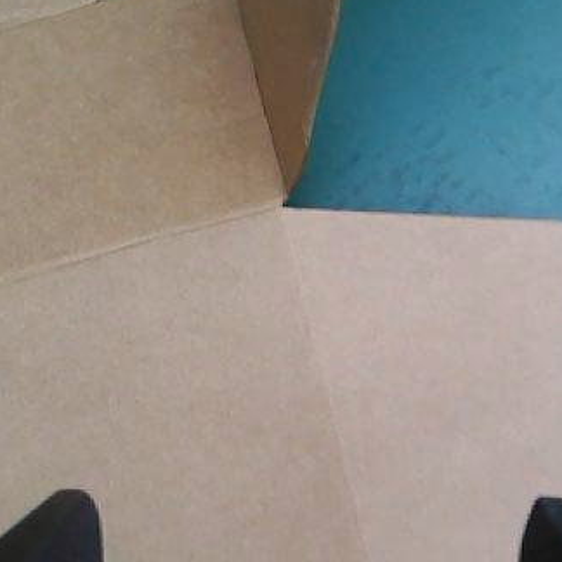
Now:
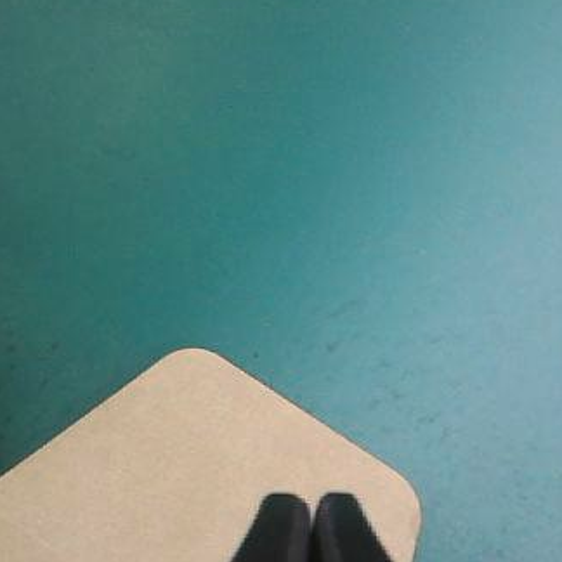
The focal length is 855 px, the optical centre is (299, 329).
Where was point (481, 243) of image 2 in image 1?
out of view
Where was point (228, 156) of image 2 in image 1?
out of view
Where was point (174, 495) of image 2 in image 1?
[500, 363]
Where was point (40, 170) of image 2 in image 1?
out of view
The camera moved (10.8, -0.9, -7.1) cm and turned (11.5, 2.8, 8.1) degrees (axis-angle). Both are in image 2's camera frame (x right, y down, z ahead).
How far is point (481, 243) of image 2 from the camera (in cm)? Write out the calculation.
Match in image 1: out of view, so can't triangulate
Depth by eye ≈ 37.3 cm
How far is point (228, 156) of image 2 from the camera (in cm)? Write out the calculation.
Match in image 1: out of view, so can't triangulate
Depth by eye ≈ 39.4 cm
